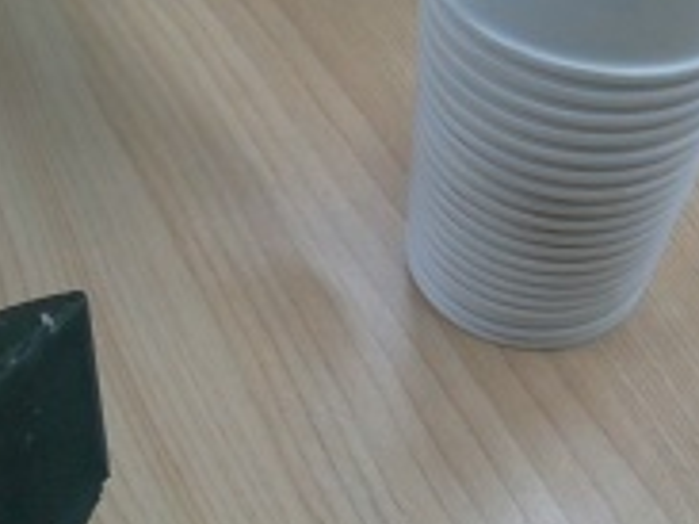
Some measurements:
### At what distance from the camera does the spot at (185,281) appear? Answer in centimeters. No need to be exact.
roughly 24 cm

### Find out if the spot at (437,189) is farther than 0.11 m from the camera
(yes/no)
yes

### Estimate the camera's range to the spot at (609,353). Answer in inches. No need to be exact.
roughly 9 in

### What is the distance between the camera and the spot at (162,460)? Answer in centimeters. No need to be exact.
roughly 21 cm

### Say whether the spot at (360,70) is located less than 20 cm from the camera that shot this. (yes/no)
no

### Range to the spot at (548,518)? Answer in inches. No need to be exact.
roughly 8 in

